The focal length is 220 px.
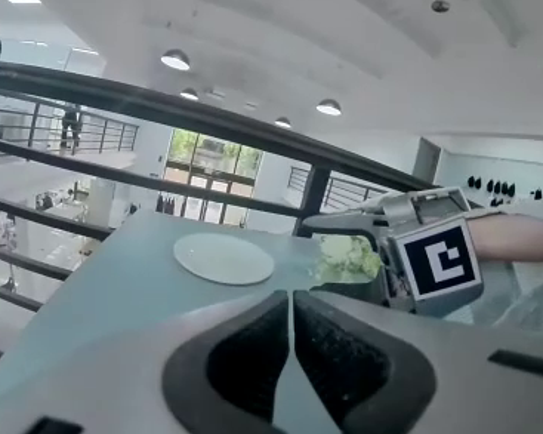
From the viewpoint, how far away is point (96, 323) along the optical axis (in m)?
0.160

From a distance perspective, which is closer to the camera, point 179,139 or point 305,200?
point 305,200

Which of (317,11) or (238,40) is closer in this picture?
(317,11)

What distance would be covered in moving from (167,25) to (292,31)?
2539mm

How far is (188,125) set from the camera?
53.1cm

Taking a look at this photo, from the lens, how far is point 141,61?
13.577ft

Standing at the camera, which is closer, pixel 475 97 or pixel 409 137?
pixel 475 97

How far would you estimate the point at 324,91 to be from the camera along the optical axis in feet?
16.399

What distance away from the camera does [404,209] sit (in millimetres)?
198

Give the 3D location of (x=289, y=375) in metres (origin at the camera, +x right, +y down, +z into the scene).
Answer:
(0.013, 0.135, 0.173)

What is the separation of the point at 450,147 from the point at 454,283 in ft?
17.622

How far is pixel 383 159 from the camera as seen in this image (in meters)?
4.381

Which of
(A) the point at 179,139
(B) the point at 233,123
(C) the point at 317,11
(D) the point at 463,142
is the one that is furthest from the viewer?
(A) the point at 179,139

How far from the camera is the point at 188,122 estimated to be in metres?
0.526

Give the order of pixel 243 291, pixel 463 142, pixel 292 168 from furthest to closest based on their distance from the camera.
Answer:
pixel 292 168
pixel 463 142
pixel 243 291

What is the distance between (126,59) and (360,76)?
534.3cm

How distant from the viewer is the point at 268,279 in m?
0.323

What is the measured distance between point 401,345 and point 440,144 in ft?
17.818

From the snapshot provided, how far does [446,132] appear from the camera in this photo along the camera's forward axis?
274.0 cm

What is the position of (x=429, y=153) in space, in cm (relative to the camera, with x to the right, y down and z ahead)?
(335.2, -126.3, 393.3)

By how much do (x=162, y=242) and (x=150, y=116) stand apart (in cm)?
35.9

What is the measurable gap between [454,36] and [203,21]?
4516mm

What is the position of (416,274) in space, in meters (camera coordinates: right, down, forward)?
(0.113, 0.049, 0.156)
